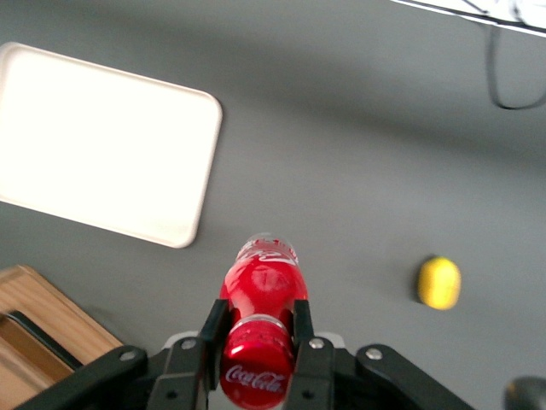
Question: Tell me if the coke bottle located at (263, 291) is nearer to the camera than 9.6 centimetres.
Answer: No.

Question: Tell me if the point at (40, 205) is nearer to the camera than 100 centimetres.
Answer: Yes.

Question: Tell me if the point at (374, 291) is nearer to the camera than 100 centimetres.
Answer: Yes.

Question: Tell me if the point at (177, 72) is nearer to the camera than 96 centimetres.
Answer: Yes.

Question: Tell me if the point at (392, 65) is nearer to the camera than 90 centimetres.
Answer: Yes.

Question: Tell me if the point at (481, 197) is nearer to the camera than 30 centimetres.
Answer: No.

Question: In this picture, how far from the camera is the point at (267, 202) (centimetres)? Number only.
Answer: 55.0

